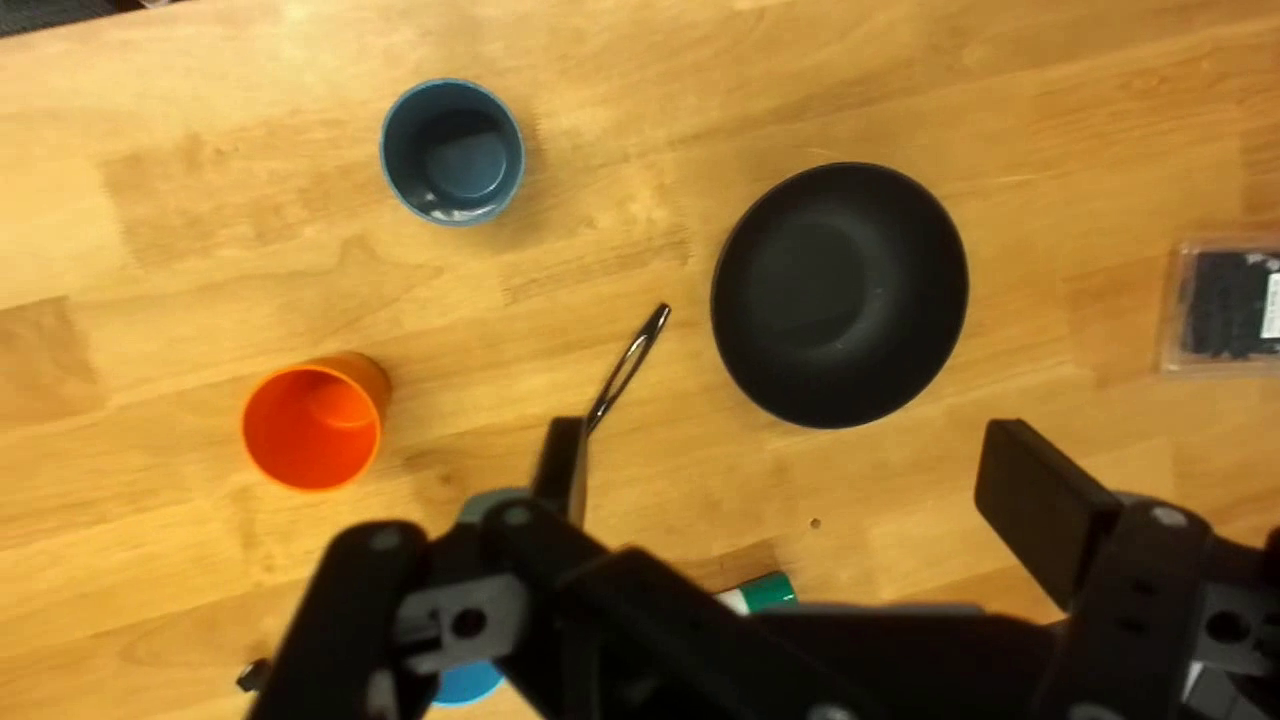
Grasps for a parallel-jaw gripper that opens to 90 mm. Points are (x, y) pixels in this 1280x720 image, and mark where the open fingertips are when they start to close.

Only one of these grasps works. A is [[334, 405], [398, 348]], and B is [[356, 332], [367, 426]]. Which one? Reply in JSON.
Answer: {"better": "A", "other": "blocked"}

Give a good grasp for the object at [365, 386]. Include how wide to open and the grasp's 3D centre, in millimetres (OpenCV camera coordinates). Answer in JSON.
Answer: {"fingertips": [[349, 393], [383, 361]], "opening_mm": 30, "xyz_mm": [-170, 8, 451]}

